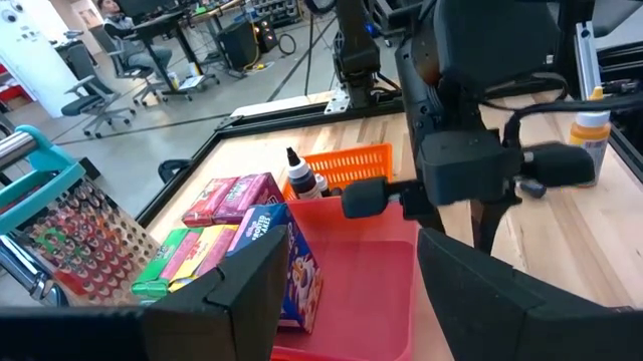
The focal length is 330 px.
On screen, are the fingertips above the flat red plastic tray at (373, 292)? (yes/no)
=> Yes
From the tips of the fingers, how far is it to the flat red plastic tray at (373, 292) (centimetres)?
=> 26.8 cm
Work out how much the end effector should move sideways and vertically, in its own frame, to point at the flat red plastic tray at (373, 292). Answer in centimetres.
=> 4.2 cm right; 17.8 cm down
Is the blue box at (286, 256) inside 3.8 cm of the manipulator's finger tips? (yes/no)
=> Yes
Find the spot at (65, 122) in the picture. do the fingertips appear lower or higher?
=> Lower
